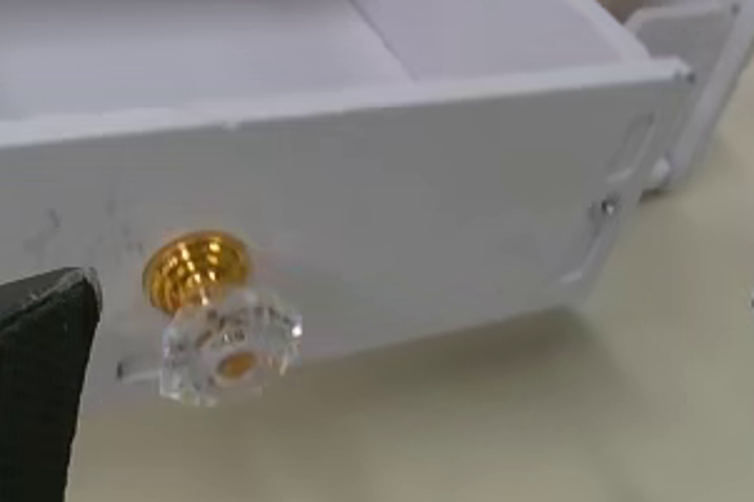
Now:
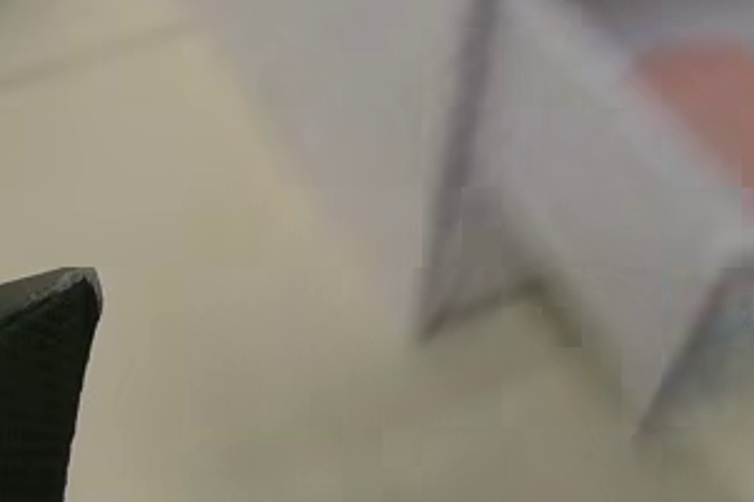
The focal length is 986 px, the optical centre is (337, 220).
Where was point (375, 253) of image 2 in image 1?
out of view
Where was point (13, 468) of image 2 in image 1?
on the gripper
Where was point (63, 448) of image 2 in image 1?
on the gripper
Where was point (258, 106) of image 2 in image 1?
out of view
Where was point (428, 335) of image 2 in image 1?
out of view
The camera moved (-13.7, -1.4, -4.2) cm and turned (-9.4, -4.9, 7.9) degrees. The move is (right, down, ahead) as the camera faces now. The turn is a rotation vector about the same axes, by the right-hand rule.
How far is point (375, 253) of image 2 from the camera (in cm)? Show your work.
Match in image 1: out of view, so can't triangulate
Depth ~ 26.2 cm
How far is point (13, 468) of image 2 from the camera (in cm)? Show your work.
Match in image 1: it moves with the camera, so can't triangulate
Depth ~ 7.7 cm
